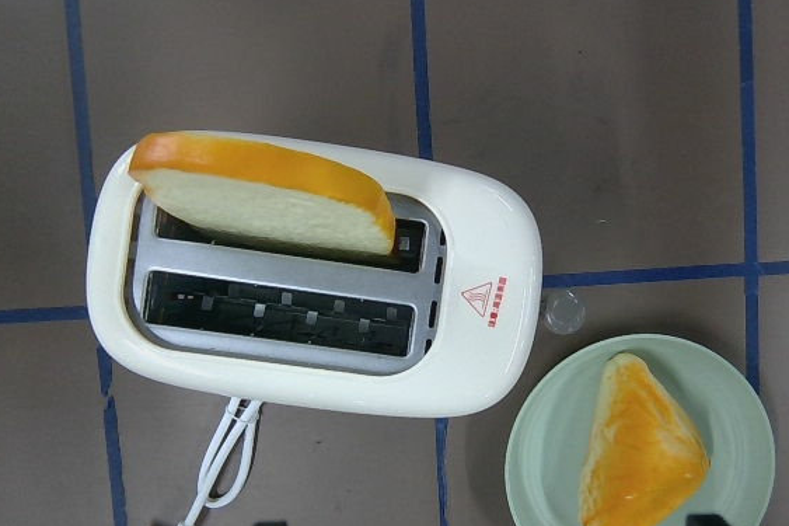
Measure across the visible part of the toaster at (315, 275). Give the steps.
Physical span ≈ 21.8 cm
Opposite edges: (91, 243), (539, 307)
Span in the image = √((539 − 91)² + (307 − 243)²) = 453 px
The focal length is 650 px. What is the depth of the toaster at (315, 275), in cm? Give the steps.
Distance from the camera = focal length × physical span / span in the image = 650 × 21.8 / 453 = 31.3 cm
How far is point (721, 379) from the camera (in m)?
0.477
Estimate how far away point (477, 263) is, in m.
0.316
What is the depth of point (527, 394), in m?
0.488
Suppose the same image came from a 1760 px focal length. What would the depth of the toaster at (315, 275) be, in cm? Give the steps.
Distance from the camera = focal length × physical span / span in the image = 1760 × 21.8 / 453 = 84.7 cm
